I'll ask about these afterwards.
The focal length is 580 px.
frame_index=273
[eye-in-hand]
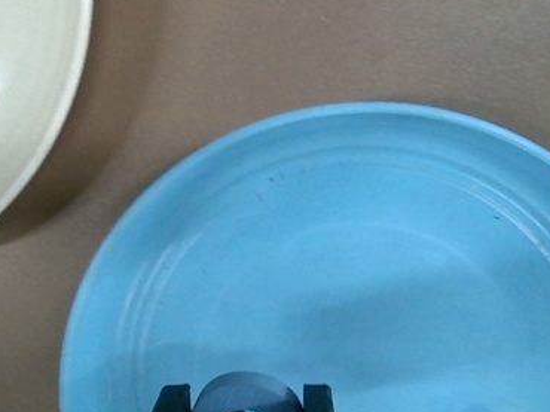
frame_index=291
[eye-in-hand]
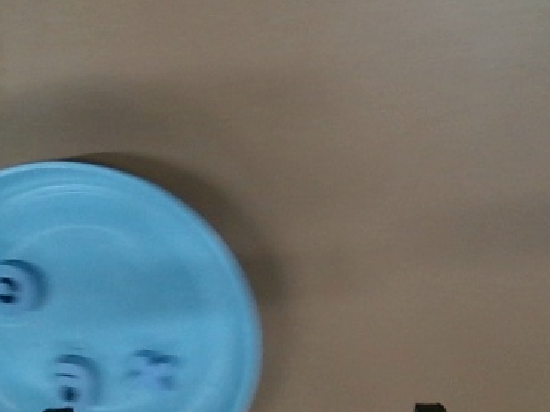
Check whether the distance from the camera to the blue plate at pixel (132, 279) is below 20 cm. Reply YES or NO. NO.
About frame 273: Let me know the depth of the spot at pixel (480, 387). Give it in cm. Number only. 20.0
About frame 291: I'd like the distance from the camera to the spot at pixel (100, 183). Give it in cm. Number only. 29.9
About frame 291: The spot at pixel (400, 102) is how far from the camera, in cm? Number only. 29.6
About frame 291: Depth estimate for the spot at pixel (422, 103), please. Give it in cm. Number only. 29.6
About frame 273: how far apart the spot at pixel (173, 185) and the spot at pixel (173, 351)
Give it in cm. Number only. 6.4
